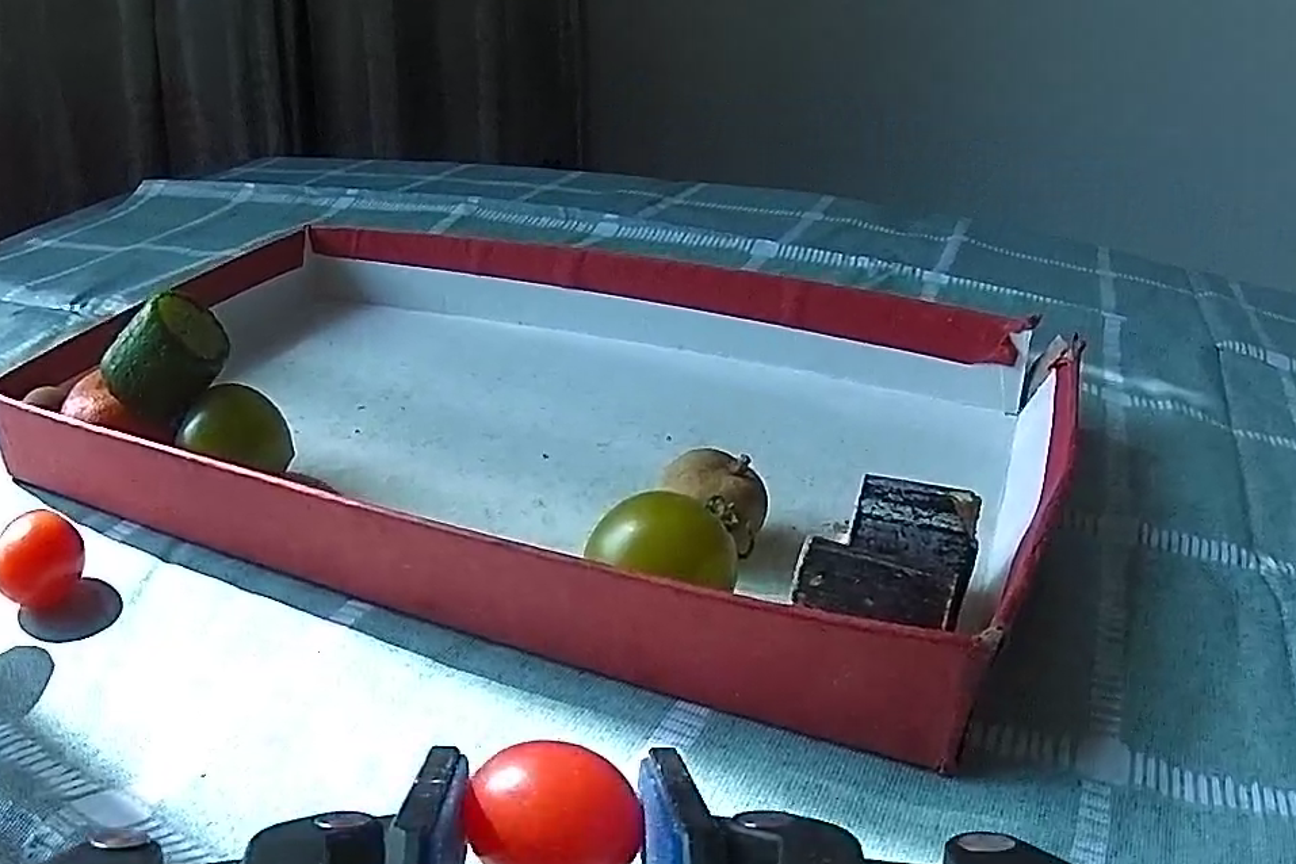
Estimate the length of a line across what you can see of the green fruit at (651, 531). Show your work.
True size ~ 3.2 cm
Edge pixels: (600, 521), (735, 548)
Size in the image = sqrt((735 - 600)**2 + (548 - 521)**2) = 138 px
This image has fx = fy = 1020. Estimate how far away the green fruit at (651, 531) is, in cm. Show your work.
Depth = focal length * true size / size in the image = 1020 * 3.2 / 138 = 23.7 cm
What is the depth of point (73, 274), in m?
0.533
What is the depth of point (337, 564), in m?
0.252
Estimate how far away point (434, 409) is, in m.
0.349
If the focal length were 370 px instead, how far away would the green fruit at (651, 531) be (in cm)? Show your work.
Depth = focal length * true size / size in the image = 370 * 3.2 / 138 = 8.6 cm
